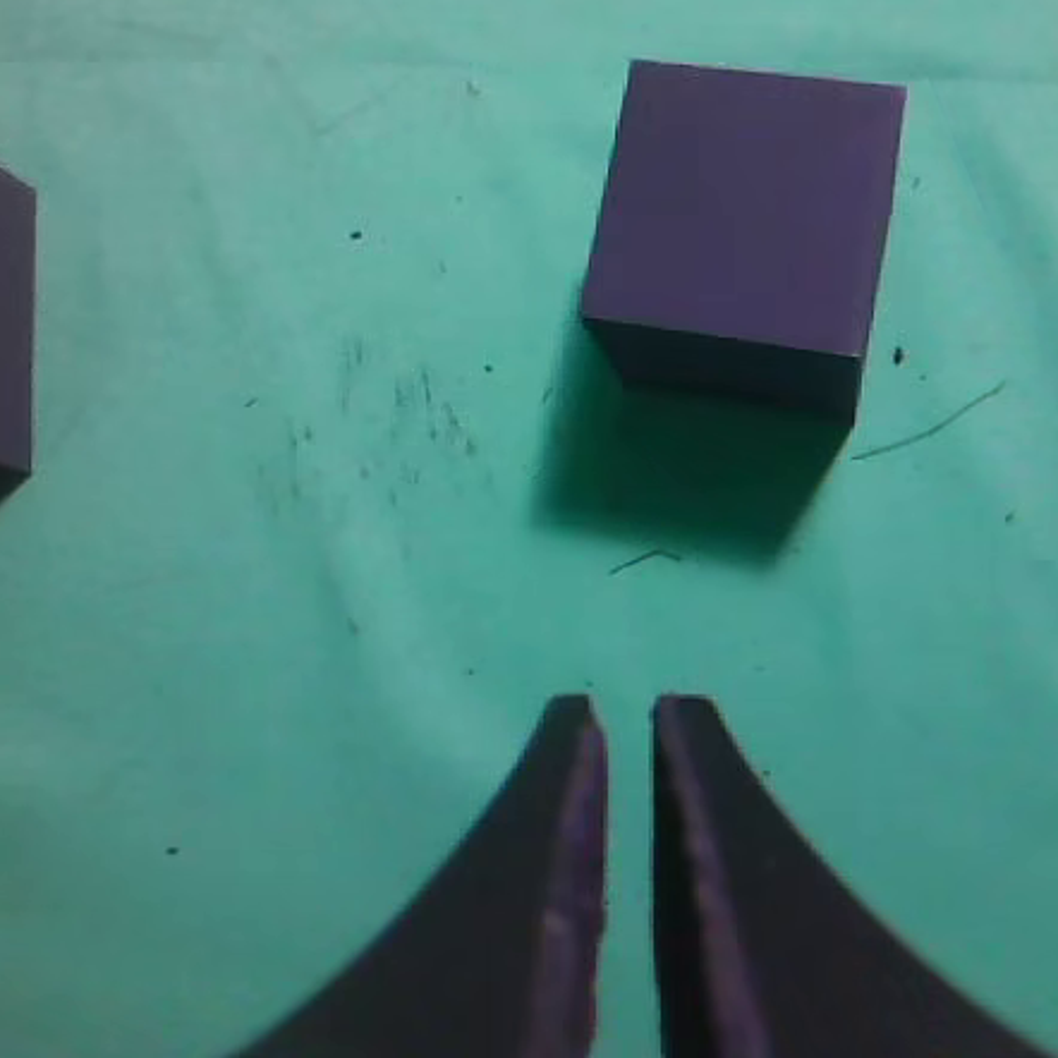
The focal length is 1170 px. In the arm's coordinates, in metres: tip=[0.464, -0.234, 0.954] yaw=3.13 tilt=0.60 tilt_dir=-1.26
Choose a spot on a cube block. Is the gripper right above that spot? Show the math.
Cube block: pixel (743, 233)
Where the gripper would land: (742, 639)
Error right in the image ≈ 0.005 m
Error up in the image ≈ 0.081 m
Image right, in the arm's axes = (cos(yaw), sin(yaw)) = (cos(3.13), sin(3.13)) = (-1.000, 0.012)
Image up, in the arm's axes = (-sin(yaw), cos(yaw)) = (-0.012, -1.000)
Move = error right · image right + error up · image up = 0.005 · (-1.000, 0.012) + 0.081 · (-0.012, -1.000) = (-0.006, -0.081) m
New position = tip + move = (0.464, -0.234) + (-0.006, -0.081) = (0.458, -0.315) m
Distance to move = √((-0.006)² + (-0.081)²) = 0.081 m
Lined up (within 0.02 m)? 0.081 ≥ 0.02, so no
